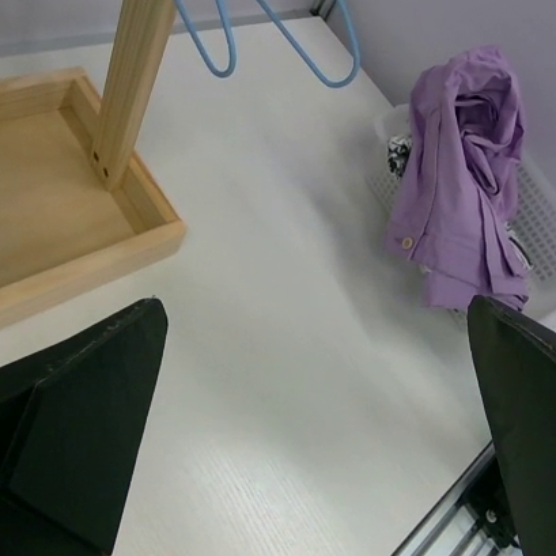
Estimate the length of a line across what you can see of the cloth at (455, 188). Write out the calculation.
Actual size ≈ 28.9 cm
Edges: (453, 59), (457, 308)
Size in the image = √((457 - 453)² + (308 - 59)²) = 249 px
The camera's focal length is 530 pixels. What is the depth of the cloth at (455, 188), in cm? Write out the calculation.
Distance = focal length · actual size / size in the image = 530 · 28.9 / 249 = 61.5 cm
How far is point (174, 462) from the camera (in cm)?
48.7
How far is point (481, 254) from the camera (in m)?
0.598
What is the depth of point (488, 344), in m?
0.131
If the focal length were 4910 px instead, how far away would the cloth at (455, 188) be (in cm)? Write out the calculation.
Distance = focal length · actual size / size in the image = 4910 · 28.9 / 249 = 569.9 cm
